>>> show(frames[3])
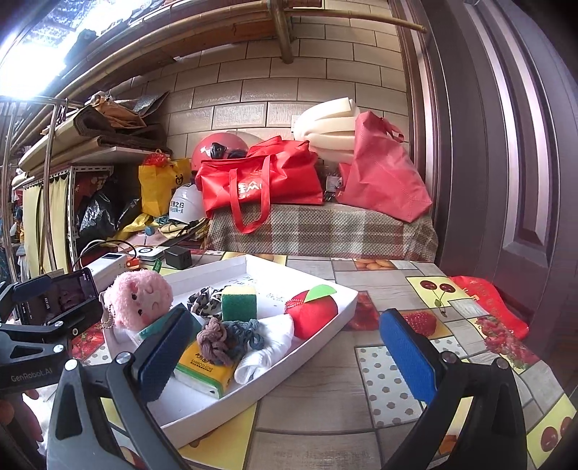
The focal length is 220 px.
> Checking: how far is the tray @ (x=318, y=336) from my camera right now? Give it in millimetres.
222 mm
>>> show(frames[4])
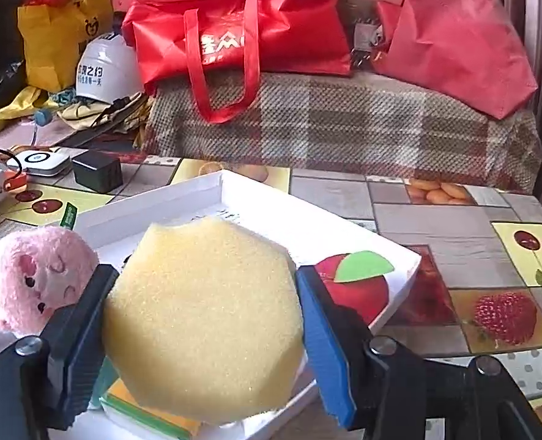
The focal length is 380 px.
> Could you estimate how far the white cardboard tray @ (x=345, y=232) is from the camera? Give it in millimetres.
343 mm
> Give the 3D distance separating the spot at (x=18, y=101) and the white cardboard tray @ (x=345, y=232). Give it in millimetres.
821 mm
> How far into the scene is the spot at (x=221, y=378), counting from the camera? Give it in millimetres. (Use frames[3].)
166 mm
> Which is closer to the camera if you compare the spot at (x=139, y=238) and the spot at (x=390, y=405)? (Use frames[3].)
The spot at (x=390, y=405)
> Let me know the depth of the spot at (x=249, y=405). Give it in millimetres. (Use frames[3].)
159 mm
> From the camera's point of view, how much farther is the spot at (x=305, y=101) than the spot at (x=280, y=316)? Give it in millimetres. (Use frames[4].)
509 mm
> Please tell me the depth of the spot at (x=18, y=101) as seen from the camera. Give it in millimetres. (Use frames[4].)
722 mm
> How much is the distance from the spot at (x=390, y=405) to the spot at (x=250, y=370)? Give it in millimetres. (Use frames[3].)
143 mm
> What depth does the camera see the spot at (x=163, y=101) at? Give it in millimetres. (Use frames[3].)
930 mm
